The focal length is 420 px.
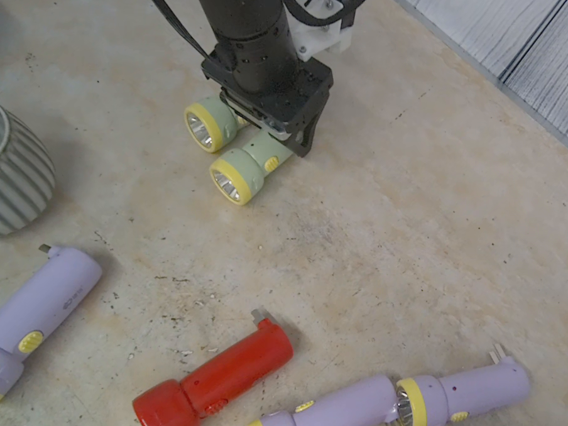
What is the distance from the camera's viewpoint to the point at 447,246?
42.5 centimetres

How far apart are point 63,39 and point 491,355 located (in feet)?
1.822

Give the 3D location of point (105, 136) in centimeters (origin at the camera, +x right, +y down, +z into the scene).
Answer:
(-17.1, -6.6, 49.1)

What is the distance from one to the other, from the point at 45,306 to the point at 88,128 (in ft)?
0.637

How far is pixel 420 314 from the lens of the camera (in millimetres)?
387

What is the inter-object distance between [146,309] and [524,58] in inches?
20.89

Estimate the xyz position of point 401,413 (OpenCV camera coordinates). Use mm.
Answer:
(97, 158, 325)

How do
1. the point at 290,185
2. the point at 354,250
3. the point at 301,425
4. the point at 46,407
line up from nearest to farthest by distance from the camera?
the point at 301,425
the point at 46,407
the point at 354,250
the point at 290,185

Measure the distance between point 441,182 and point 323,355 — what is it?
23.2 cm

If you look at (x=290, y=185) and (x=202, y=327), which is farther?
(x=290, y=185)

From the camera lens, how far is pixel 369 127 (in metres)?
0.507

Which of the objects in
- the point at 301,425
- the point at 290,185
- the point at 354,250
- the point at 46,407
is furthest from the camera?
the point at 290,185

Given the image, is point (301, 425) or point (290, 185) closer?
point (301, 425)

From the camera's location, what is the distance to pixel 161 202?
0.451 meters

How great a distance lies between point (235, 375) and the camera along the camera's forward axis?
1.099ft

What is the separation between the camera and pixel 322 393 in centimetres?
35.5

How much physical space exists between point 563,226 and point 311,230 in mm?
295

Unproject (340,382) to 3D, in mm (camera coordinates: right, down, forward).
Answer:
(50, 141, 358)

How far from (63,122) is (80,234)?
125 millimetres

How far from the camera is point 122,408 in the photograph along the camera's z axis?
13.98 inches

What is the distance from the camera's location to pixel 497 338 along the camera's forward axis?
1.219 ft

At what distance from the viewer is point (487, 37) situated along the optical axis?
565mm

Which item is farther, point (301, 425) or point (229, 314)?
point (229, 314)
